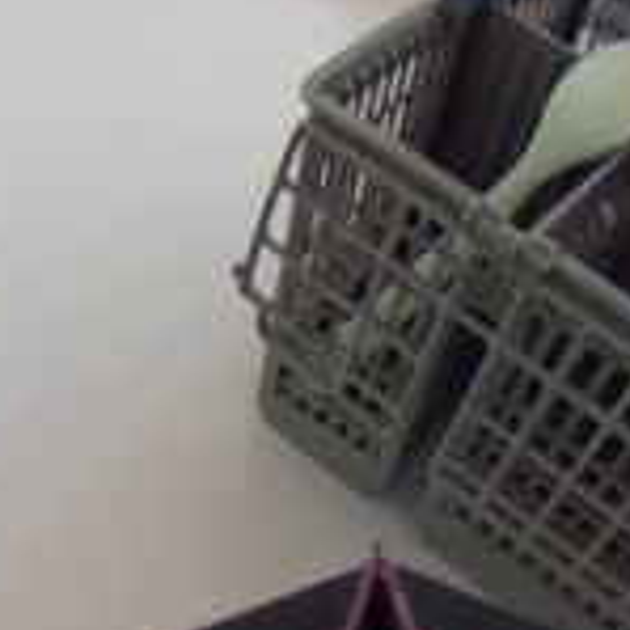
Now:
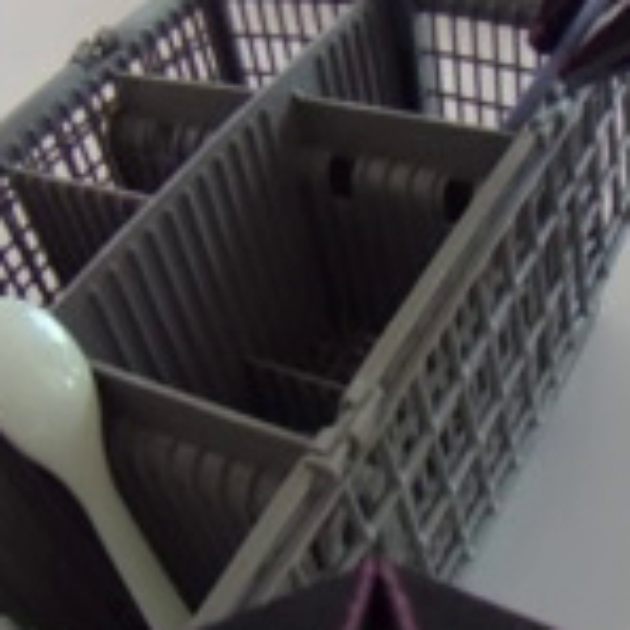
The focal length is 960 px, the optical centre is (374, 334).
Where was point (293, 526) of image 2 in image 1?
out of view
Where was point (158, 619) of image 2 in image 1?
out of view
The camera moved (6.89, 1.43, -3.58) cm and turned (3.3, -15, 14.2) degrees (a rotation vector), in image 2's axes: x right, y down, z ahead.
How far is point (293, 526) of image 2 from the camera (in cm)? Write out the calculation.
Same point in image 1: out of view, so can't triangulate
Depth: about 15.8 cm
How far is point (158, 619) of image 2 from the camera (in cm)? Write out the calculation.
Same point in image 1: out of view, so can't triangulate
Depth: about 20.3 cm
